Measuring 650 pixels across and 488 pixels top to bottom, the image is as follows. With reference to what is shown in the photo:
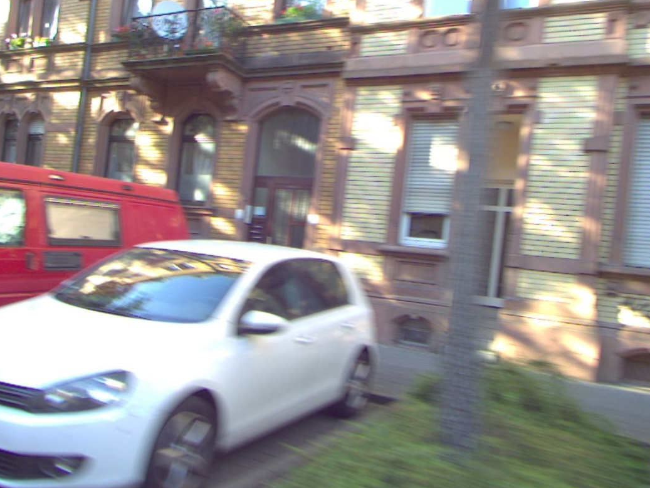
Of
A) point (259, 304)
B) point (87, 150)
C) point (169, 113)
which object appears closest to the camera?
point (259, 304)

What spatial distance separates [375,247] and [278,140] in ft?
12.0

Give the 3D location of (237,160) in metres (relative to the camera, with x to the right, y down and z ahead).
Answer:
(-1.73, -1.56, 12.09)

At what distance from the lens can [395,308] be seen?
10157 millimetres

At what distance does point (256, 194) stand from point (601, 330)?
6589mm

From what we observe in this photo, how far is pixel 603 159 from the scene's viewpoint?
9206 millimetres

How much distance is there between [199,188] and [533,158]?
6.69 m

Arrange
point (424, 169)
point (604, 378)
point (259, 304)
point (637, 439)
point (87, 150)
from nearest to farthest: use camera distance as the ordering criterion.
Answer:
point (259, 304)
point (637, 439)
point (604, 378)
point (424, 169)
point (87, 150)

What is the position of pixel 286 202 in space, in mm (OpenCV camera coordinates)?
(-864, -856, 13532)

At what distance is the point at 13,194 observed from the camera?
548 centimetres

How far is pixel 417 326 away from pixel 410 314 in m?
0.30

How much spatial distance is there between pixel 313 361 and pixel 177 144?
9.20 meters

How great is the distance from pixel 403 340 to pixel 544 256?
2.54 meters

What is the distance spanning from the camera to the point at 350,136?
10.9m

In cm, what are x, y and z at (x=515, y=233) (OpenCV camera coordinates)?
(282, -14, 948)

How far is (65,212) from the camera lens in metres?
5.93

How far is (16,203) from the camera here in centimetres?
551

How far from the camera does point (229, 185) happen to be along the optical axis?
12.1m

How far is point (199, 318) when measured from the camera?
12.7 ft

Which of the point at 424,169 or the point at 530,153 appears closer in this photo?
the point at 530,153

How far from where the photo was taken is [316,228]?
11.2 metres

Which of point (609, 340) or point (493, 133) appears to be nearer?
point (493, 133)

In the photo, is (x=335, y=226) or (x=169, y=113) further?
(x=169, y=113)
